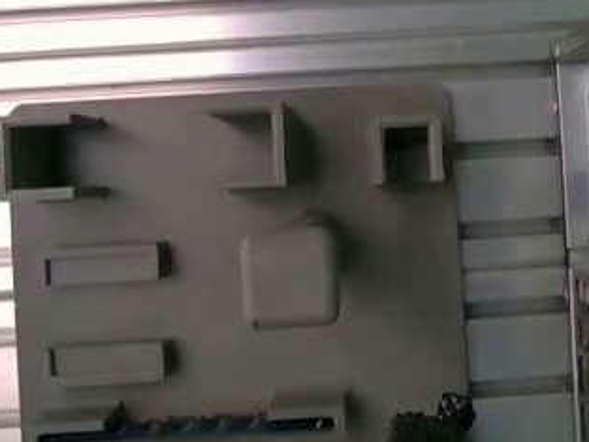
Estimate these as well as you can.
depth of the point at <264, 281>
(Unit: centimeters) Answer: 23.1 cm
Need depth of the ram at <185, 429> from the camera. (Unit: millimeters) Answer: 366 mm
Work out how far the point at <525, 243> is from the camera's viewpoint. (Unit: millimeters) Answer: 364 mm
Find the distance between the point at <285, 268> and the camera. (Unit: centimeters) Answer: 23.0 cm
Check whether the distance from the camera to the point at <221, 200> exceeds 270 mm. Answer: yep
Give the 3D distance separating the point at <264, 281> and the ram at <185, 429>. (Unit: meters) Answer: 0.163 m
